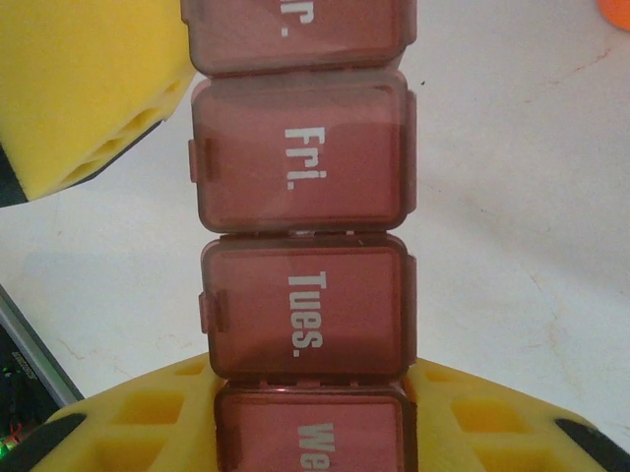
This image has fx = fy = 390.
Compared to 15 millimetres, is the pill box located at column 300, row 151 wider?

yes

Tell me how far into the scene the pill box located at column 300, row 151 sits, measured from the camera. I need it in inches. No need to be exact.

3 inches

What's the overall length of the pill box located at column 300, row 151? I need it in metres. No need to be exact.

0.04 metres

